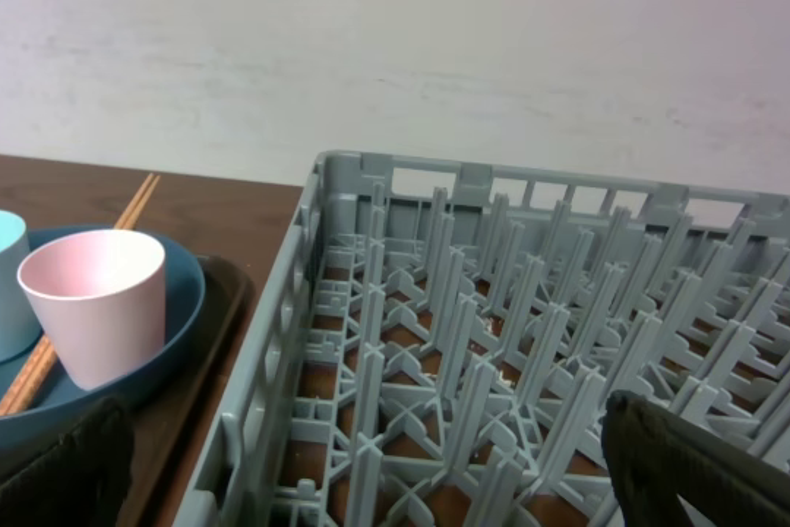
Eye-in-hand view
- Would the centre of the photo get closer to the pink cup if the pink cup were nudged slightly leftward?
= no
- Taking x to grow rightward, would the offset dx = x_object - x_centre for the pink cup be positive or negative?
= negative
